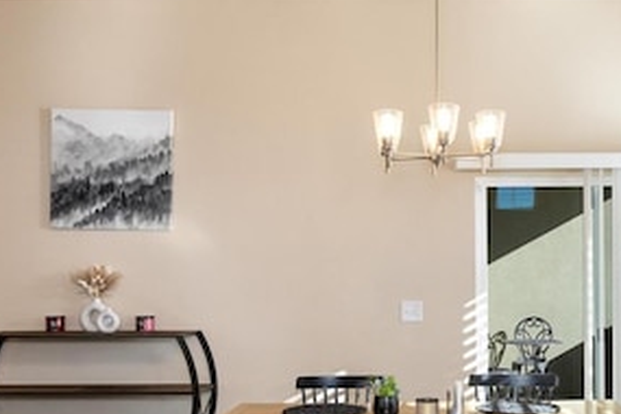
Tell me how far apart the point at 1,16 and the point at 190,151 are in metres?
1.40

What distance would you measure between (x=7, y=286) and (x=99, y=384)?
0.82m

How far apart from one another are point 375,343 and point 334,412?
53.6 inches

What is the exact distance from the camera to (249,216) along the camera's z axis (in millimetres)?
5014

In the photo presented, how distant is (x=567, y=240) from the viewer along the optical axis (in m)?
4.76

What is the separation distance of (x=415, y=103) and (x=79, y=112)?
6.65 feet

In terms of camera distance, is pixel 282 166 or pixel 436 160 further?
pixel 282 166

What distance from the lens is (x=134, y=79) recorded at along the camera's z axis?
5210 millimetres

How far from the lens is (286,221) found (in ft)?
16.3

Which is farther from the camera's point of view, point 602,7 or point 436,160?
point 602,7

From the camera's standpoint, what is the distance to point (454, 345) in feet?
15.6

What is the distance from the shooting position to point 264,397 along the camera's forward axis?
490cm

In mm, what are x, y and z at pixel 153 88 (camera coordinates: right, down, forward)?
(-923, -704, 5186)

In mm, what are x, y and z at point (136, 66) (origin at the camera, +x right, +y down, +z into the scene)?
(-1026, -835, 5216)

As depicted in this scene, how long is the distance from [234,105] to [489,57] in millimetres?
1585

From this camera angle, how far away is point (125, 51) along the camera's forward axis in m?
5.24

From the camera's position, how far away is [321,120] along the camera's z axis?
501 cm

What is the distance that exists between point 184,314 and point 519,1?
2.80 meters

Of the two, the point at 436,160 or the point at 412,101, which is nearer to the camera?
the point at 436,160

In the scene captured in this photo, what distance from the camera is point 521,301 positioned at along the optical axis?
15.8ft

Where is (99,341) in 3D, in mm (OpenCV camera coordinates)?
(-1229, 807, 4946)
